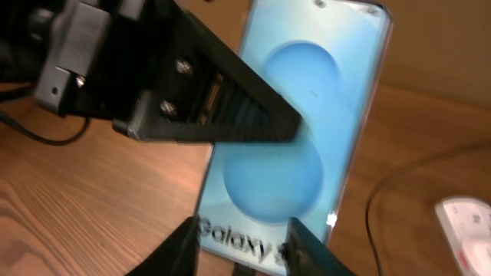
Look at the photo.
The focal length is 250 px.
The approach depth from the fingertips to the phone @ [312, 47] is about 54 millimetres.
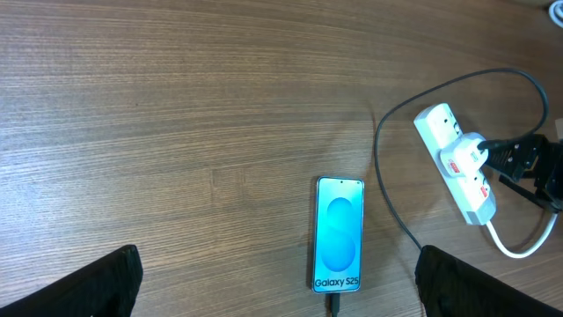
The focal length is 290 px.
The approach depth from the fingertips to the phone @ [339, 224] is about 223 millimetres.
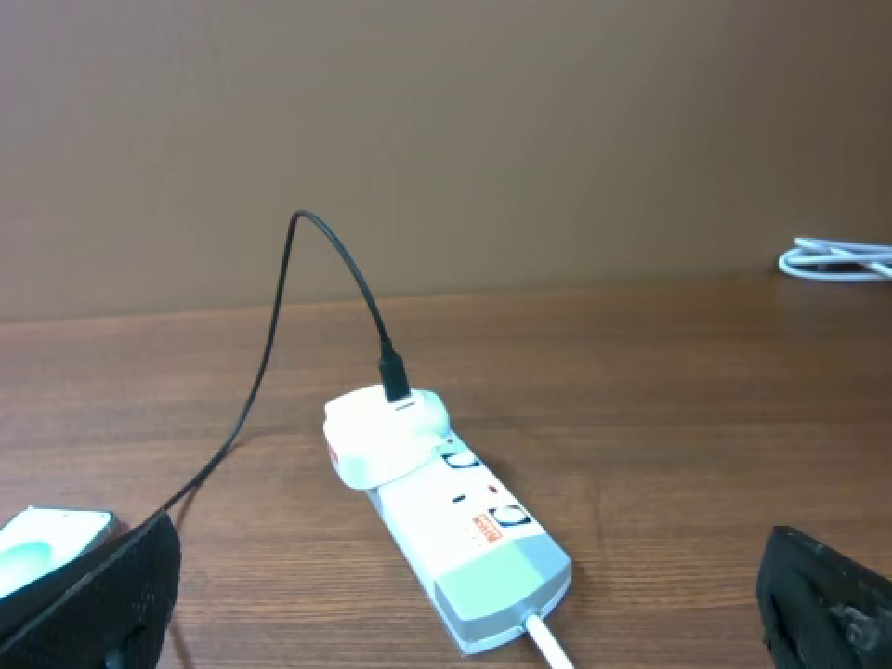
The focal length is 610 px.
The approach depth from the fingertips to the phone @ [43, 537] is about 189 millimetres.
